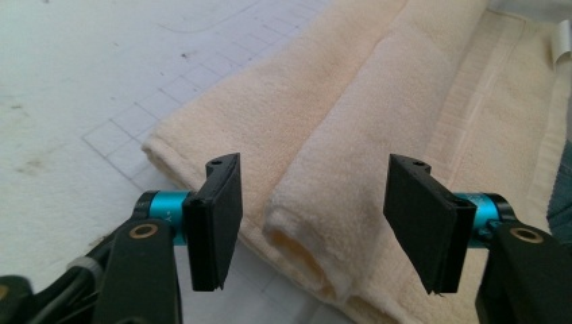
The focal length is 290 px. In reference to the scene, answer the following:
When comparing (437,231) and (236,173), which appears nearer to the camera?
(437,231)

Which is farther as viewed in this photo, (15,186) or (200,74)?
(200,74)

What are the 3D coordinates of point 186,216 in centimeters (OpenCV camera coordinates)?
(-2.4, 1.3, 7.0)

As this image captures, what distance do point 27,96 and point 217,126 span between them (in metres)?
0.134

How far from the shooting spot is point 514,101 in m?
0.231

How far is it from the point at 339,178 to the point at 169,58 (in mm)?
179

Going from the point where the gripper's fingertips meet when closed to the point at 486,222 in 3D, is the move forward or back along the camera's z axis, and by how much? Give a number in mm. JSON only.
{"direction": "back", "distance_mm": 39}

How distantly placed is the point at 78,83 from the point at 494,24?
38.4 centimetres

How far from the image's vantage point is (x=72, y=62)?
0.708 feet

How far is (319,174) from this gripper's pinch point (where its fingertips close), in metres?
0.007

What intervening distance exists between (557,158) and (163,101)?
27.0cm

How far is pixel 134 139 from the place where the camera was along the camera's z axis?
17.8 centimetres

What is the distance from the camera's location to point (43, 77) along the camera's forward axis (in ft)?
0.671

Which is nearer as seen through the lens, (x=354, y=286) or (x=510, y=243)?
(x=510, y=243)

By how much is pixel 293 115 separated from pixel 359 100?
0.137ft

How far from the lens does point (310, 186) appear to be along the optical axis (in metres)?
0.111

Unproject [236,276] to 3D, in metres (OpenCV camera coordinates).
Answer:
(-0.023, 0.053, 0.136)

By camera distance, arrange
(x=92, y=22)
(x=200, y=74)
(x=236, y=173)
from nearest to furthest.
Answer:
(x=236, y=173) < (x=200, y=74) < (x=92, y=22)

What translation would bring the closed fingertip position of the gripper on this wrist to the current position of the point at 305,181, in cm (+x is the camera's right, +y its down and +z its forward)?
(-0.2, 0.0, 0.1)

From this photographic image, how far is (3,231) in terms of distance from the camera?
5.49 inches

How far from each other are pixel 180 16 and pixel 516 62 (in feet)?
1.013

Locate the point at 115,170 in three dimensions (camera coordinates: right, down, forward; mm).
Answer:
(-96, 5, 164)

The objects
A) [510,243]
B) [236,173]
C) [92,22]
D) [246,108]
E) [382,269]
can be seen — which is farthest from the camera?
[92,22]

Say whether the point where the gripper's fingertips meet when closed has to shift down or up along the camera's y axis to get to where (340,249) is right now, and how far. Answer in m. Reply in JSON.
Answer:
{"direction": "down", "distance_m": 0.022}

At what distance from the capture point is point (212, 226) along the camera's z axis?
0.233 feet

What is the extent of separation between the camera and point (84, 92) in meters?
0.199

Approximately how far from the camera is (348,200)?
11.3 centimetres
